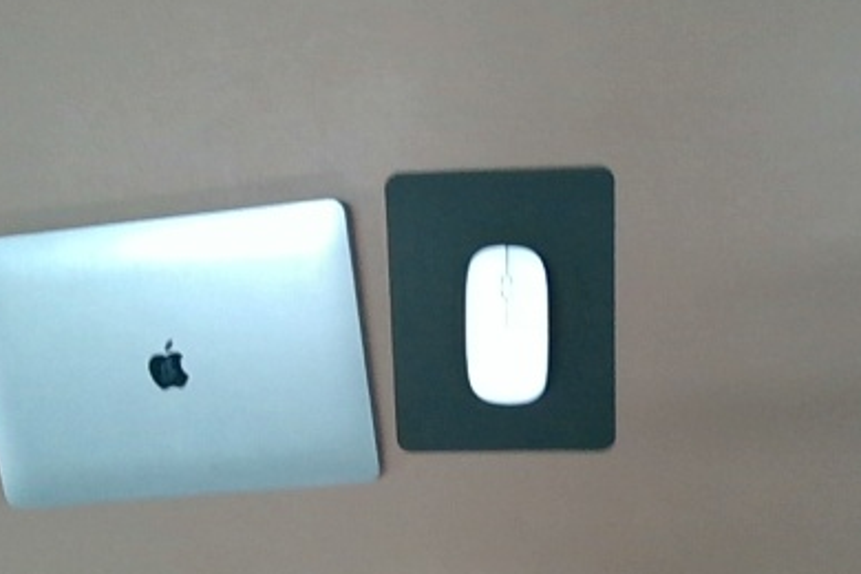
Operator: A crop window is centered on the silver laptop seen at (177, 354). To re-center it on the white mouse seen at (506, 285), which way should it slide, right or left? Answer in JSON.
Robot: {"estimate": "right"}
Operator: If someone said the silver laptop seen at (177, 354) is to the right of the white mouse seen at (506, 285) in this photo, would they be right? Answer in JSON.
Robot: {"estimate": "no"}
